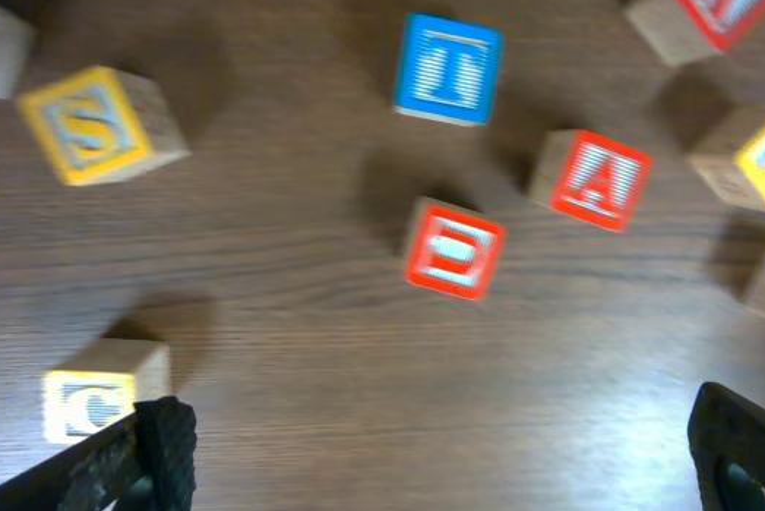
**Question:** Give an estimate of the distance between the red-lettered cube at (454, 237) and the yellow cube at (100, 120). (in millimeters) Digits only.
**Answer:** 123

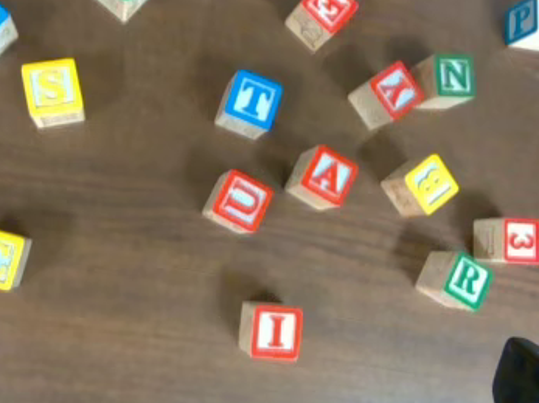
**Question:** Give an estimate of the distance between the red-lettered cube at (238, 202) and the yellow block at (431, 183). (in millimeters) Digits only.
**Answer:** 132

